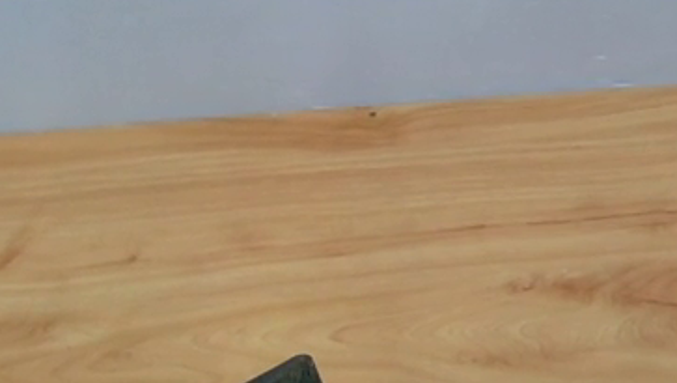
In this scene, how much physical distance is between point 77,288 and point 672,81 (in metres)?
0.335

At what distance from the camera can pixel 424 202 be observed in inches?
16.51

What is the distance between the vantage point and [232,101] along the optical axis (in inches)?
18.67

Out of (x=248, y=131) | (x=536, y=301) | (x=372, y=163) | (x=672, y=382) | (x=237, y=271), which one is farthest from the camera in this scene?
(x=248, y=131)

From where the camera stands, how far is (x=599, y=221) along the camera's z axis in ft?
1.290

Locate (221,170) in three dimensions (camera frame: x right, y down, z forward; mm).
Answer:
(-59, -10, 455)

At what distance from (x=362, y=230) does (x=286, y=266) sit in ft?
0.135

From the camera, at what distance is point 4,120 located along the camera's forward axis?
1.608 feet

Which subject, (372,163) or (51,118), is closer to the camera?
(372,163)

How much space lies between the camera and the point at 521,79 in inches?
17.78

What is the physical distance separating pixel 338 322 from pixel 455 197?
9.1cm

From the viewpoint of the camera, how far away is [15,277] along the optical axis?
1.404 ft

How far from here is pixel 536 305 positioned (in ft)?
1.206

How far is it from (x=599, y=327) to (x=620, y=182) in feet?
0.299

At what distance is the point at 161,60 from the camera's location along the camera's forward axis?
45.4 cm

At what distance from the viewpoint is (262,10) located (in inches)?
16.84

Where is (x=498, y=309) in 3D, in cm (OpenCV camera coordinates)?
(7.5, 5.5, 37.0)

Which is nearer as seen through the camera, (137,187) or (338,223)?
(338,223)

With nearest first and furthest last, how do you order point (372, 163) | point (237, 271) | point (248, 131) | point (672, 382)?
point (672, 382), point (237, 271), point (372, 163), point (248, 131)

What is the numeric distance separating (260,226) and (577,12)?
0.198 metres

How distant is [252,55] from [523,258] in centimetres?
17.8

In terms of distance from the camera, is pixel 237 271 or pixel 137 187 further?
pixel 137 187

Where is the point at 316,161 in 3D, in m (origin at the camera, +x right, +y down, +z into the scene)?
(-0.010, -0.015, 0.449)
